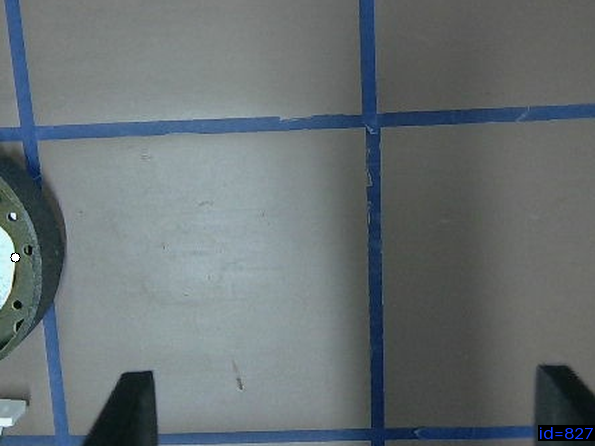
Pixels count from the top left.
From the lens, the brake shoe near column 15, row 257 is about 431mm away.
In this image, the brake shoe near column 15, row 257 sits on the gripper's left.
